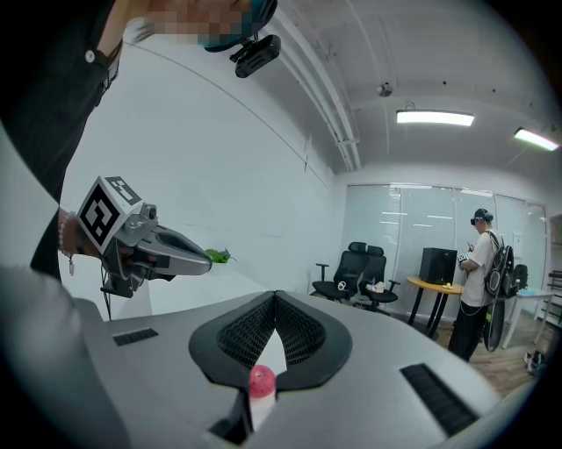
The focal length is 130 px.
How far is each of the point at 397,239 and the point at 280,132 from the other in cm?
256.1

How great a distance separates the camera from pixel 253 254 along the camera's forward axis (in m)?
1.171

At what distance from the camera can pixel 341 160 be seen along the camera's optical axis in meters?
2.665

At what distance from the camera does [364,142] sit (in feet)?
7.809

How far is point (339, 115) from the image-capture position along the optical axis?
135.2 cm

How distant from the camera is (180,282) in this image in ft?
1.915

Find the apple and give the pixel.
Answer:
(260, 380)

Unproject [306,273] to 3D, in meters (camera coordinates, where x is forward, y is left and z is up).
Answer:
(2.027, -0.407, -0.778)

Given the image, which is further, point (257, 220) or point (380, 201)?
point (380, 201)

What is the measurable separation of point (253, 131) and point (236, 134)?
19.8cm

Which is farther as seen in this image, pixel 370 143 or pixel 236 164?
pixel 370 143

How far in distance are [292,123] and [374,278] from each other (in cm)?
268.2

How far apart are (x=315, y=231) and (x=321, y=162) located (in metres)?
1.234

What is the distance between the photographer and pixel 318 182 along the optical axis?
2.086 meters

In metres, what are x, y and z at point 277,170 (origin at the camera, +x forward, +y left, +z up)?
(1.323, 0.036, 0.565)

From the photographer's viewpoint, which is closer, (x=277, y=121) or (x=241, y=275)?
(x=241, y=275)

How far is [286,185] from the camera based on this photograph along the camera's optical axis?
146.5 cm

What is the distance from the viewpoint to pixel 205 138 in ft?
2.419
